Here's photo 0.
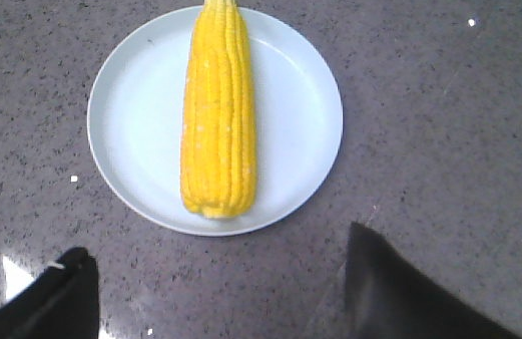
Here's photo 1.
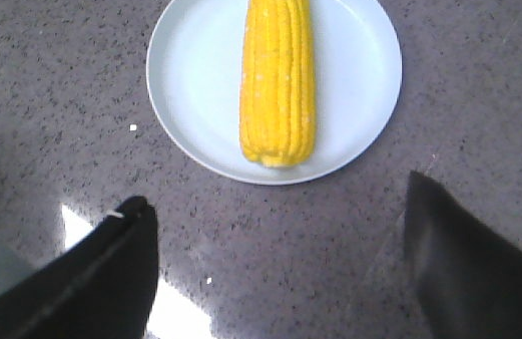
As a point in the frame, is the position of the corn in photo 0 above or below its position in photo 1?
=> below
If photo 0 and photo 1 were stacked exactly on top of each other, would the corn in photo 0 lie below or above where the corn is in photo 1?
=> below
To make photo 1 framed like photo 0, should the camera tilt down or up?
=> up
